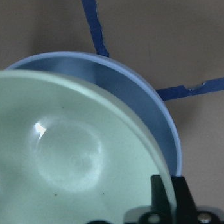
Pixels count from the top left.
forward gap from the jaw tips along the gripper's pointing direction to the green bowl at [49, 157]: 4 cm
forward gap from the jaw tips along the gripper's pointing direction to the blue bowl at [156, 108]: 6 cm
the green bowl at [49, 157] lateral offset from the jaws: 8 cm left
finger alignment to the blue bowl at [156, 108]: 1 cm left, then 4 cm up
